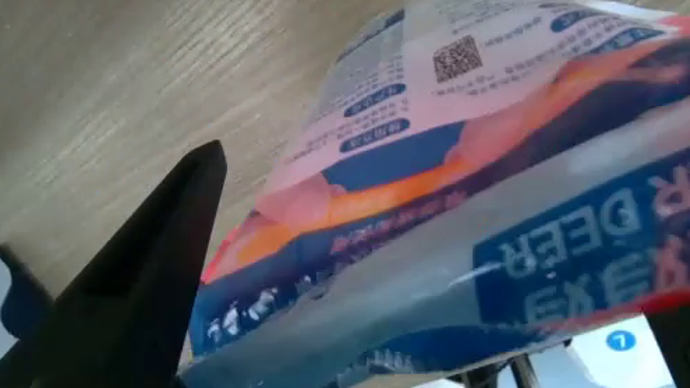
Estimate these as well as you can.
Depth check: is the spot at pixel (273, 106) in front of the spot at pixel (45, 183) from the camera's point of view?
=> yes
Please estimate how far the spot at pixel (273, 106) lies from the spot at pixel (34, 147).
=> 18.5 cm
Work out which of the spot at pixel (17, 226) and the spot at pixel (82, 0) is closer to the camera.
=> the spot at pixel (82, 0)
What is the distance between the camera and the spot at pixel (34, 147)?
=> 31.8 cm
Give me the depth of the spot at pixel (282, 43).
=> 23.8 cm
